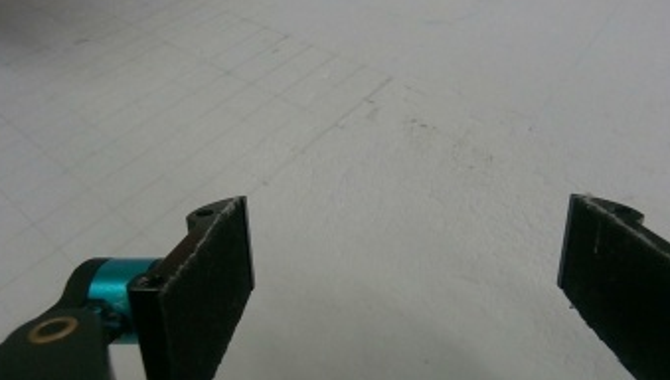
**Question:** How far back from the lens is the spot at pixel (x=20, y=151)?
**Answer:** 21.1 cm

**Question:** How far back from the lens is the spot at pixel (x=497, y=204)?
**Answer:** 16.7 cm

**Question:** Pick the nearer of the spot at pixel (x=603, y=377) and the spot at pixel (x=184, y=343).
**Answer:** The spot at pixel (x=184, y=343)

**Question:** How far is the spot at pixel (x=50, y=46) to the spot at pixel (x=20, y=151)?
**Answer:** 10.2 cm

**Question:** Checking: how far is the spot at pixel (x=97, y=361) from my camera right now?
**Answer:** 5.3 cm

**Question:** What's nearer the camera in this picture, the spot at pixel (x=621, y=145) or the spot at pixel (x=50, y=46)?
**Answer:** The spot at pixel (x=621, y=145)

